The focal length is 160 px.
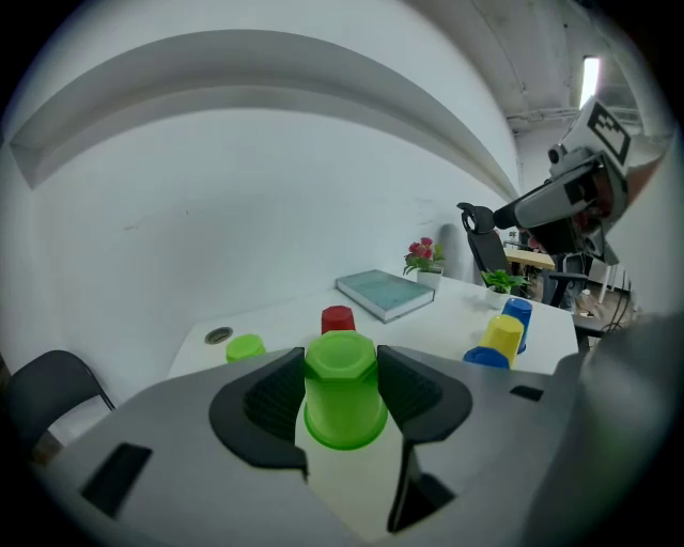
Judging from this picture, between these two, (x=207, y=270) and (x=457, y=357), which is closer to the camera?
(x=457, y=357)

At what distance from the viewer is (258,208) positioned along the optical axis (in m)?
0.373

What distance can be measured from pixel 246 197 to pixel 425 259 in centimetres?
48.8

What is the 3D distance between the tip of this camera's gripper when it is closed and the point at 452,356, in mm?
212

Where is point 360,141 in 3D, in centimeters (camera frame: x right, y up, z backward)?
(6.6, 44.7, -46.6)

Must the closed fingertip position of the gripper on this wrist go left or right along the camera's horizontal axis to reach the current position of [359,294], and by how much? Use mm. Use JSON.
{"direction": "right", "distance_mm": 37}

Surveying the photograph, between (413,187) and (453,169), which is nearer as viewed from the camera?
(413,187)

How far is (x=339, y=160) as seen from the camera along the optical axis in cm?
44.8

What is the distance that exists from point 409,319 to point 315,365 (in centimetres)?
28.9

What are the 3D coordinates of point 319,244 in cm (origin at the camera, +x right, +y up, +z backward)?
(-6.7, 8.1, -47.5)

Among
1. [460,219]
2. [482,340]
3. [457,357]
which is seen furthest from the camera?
[460,219]

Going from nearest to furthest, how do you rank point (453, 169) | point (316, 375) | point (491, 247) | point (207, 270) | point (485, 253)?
1. point (316, 375)
2. point (207, 270)
3. point (485, 253)
4. point (491, 247)
5. point (453, 169)

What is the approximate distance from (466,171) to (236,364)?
1.450 m

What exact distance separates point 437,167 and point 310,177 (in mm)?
711

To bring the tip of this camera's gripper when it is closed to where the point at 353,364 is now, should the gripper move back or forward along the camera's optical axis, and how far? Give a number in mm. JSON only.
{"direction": "back", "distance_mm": 23}

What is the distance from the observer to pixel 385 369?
82 mm

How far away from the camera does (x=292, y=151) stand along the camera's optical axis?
37.7 centimetres

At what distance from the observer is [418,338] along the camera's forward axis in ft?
0.869

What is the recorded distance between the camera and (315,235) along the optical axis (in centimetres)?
46.4

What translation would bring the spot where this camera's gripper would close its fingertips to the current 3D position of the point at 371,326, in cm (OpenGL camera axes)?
(5.3, -6.0, -20.8)

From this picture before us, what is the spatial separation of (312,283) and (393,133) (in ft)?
2.211

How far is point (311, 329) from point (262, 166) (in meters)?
0.423

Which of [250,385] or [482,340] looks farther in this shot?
[482,340]

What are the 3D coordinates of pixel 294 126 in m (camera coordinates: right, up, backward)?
(-0.135, 0.414, -0.360)

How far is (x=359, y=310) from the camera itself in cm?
38.4

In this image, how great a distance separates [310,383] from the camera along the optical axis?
0.288 feet

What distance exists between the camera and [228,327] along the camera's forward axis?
1.088 feet
